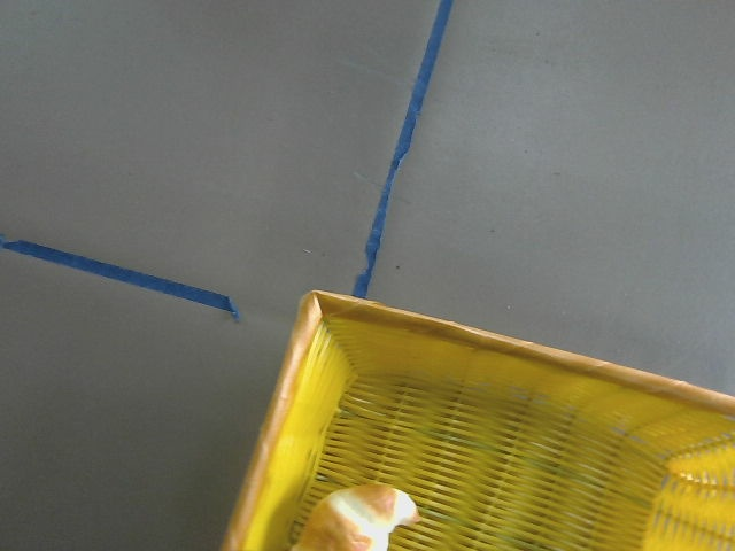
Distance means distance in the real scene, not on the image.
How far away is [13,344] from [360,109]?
1.011ft

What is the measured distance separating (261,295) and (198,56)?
20.2 cm

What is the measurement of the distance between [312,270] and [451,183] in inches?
4.81

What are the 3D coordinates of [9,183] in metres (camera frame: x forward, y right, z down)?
(0.407, -0.276, -0.070)

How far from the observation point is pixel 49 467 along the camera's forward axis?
0.36 meters

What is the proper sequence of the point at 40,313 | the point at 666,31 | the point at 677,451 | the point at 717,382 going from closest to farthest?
the point at 677,451 < the point at 717,382 < the point at 40,313 < the point at 666,31

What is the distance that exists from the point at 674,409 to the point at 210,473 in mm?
295

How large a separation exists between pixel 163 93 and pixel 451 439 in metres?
0.34

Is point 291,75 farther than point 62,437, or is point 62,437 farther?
point 291,75

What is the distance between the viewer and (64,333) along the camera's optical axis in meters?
0.38

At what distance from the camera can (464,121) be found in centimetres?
40.6

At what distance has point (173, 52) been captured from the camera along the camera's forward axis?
16.77 inches

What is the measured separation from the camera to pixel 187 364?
375 mm

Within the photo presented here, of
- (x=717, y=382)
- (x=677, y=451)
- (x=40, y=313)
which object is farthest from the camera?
(x=40, y=313)

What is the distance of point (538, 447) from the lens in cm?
34.8

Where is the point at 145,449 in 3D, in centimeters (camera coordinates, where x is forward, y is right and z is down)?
(36.4, -15.3, 12.1)

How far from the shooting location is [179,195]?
1.315 feet

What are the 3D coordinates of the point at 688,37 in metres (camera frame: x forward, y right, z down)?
(0.415, 0.251, -0.186)

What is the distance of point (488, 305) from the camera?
14.84 inches

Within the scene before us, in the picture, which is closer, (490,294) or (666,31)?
(490,294)

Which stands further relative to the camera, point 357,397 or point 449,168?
point 449,168

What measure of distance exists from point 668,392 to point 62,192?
1.428 ft

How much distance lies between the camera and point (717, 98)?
404mm
